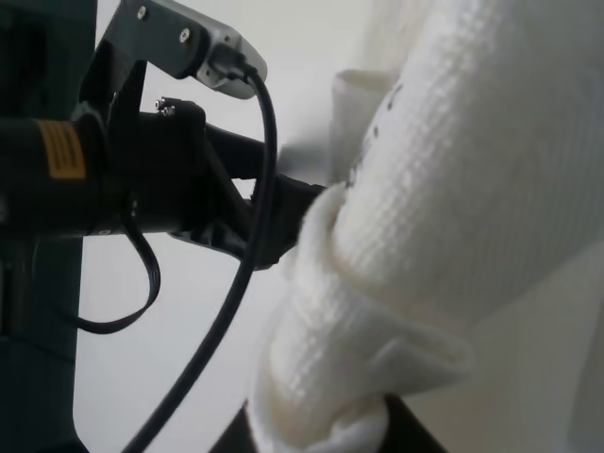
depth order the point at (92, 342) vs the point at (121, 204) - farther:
The point at (92, 342).
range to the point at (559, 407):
10.1 centimetres.
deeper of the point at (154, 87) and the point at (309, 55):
The point at (154, 87).
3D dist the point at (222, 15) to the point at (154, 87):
12.1 centimetres.
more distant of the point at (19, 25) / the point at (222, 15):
The point at (19, 25).
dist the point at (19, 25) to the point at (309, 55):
224.2 centimetres.
